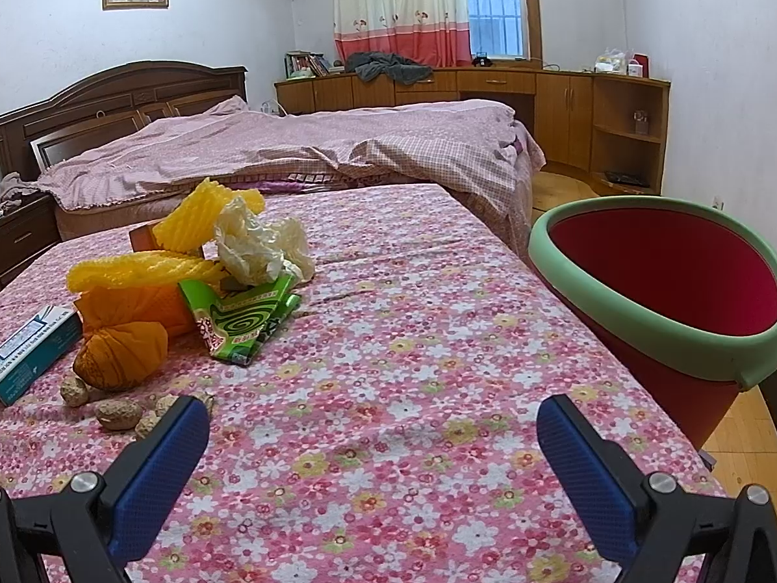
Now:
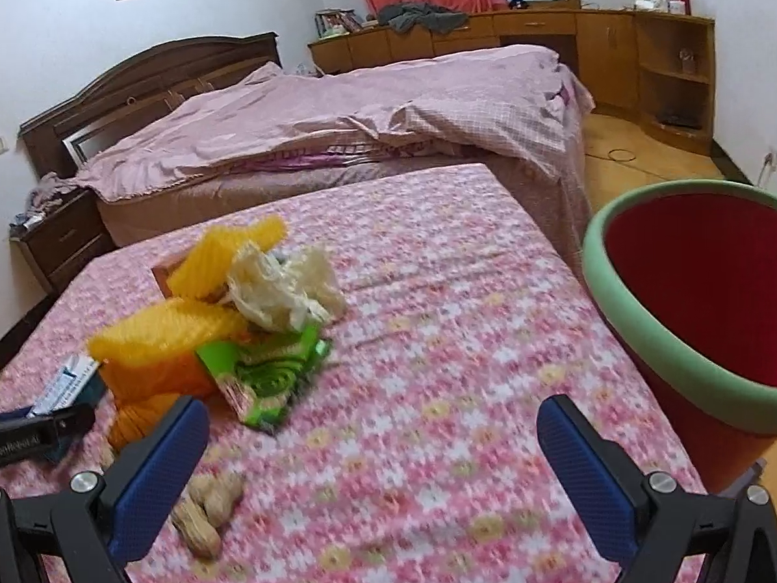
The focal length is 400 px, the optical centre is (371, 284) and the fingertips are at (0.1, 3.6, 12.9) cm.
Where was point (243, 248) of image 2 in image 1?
[232, 202]
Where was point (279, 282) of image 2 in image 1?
[261, 234]
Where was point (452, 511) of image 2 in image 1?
[425, 416]
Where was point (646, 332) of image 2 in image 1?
[590, 290]
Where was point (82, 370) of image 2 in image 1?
[53, 318]
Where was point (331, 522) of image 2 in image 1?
[305, 433]
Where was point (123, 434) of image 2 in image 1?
[93, 356]
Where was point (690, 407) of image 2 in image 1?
[633, 351]
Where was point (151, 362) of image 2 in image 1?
[134, 287]
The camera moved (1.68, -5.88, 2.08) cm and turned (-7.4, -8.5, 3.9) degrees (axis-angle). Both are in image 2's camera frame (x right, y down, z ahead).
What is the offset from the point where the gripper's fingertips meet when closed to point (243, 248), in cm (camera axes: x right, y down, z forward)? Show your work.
Match in image 1: (232, 202)
Lens distortion: small
With the camera's turn undone = (232, 202) rotated by (7.4, 8.5, -3.9) degrees = (285, 159)
Parallax in y = 159 − 248 = -89 px
Pixels from centre = 159 − 284 = -125 px
Depth = (focal length × move down − pixels from centre × move ahead) / parallax = (400 × (-5.88) − (-125) × 2.08) / (-89) = (-2352 − (-260)) / (-89) = -2092 / (-89) = 23.5 cm
Right of the camera ≈ -7.8 cm
Down from the camera ≈ -2.2 cm
Offset = (right, down, depth) − fingertips = (-7.8, -2.2, 23.5) − (0.1, 3.6, 12.9) = (-7.9, -5.8, 10.6) cm
Between the fingers? no
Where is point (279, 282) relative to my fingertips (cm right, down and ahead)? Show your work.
Match in image 1: (261, 234)
Lens distortion: small
With the camera's turn undone = (261, 234) rotated by (7.4, 8.5, -3.9) degrees = (316, 188)
Parallax in y = 188 − 282 = -94 px
Pixels from centre = 188 − 284 = -96 px
Depth = (focal length × move down − pixels from centre × move ahead) / parallax = (400 × (-5.88) − (-96) × 2.08) / (-94) = (-2352 − (-199.68)) / (-94) = -2152.32 / (-94) = 22.9 cm
Right of the camera = (x − centre x) × depth / focal length = (279 − 371) × 22.9 / 400 = -5.3 cm
Down from the camera = (y − centre y) × depth / focal length = (282 − 284) × 22.9 / 400 = -0.1 cm
Offset = (right, down, depth) − fingertips = (-5.3, -0.1, 22.9) − (0.1, 3.6, 12.9) = (-5.4, -3.7, 10.0) cm
Between the fingers? no
